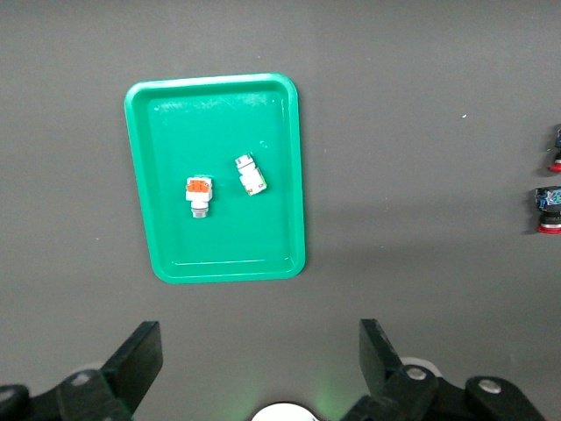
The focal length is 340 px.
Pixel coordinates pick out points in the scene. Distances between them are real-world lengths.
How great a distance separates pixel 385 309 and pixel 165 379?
1.501 feet

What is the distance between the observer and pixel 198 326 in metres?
0.645

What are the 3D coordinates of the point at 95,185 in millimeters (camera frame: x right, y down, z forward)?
(-319, -49, 575)

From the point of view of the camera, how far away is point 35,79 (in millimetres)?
531

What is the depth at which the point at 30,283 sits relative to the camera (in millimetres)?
625

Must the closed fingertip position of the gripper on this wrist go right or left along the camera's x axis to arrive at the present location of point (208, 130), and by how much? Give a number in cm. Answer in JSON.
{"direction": "left", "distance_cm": 11.1}

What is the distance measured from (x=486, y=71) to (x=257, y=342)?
1.990 ft

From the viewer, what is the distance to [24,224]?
0.595m

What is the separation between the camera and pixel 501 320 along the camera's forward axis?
63.4 cm

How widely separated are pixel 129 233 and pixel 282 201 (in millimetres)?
277

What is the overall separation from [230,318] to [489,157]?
53.2 centimetres

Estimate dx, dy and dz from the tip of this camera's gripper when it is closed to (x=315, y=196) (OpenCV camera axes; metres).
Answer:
(0.064, -0.092, 0.412)

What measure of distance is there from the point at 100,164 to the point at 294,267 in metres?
0.370

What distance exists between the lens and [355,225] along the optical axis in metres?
0.589

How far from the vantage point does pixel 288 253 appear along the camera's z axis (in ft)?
1.967

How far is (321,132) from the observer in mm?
548

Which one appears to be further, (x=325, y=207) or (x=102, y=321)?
(x=102, y=321)

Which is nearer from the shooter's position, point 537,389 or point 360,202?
point 360,202

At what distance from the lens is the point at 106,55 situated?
520mm

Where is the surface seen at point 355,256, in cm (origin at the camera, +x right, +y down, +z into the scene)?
(12.8, 7.5, 60.4)

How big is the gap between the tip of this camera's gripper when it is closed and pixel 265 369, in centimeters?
56.3

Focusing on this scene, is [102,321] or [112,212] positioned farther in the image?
[102,321]

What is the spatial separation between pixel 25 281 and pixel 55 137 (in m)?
0.279

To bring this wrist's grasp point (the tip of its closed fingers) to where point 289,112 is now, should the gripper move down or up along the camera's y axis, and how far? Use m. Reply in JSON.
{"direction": "up", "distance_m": 0.215}

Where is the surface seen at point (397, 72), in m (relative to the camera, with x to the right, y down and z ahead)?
(0.177, -0.219, 0.522)
